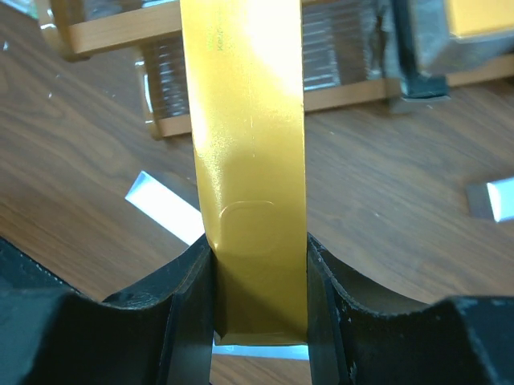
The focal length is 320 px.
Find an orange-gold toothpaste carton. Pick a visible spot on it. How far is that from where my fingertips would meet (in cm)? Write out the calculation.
Where the fingertips would meet: pixel (260, 235), depth ≈ 14.9 cm
Orange-gold toothpaste carton: pixel (249, 160), depth ≈ 11.2 cm
Forward = object depth − fingertip depth = 11.2 − 14.9 = -3.7 cm
Right of the fingertips ≈ -0.4 cm
Down from the fingertips ≈ -3.1 cm
Distance = √(forward² + right² + down²) = √((-3.7)² + (-0.4)² + (-3.1)²) = 4.8 cm
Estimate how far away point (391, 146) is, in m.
0.351
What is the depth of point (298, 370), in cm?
37.5
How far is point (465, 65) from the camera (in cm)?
17.7
